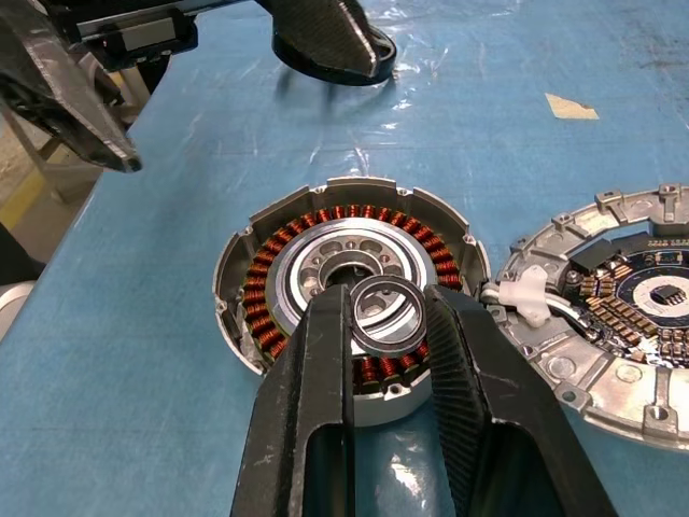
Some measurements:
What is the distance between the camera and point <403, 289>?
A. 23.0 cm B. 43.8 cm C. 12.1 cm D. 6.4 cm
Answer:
C.
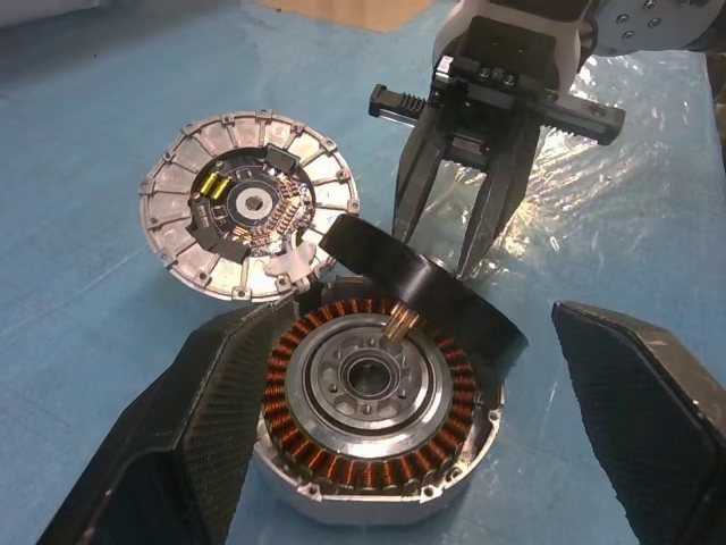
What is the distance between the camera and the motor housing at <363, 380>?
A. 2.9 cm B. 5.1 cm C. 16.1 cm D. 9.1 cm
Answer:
C.
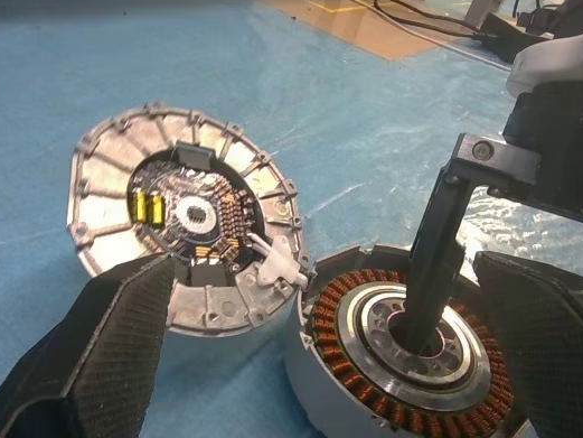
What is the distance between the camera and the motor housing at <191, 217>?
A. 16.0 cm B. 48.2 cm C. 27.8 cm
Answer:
A.
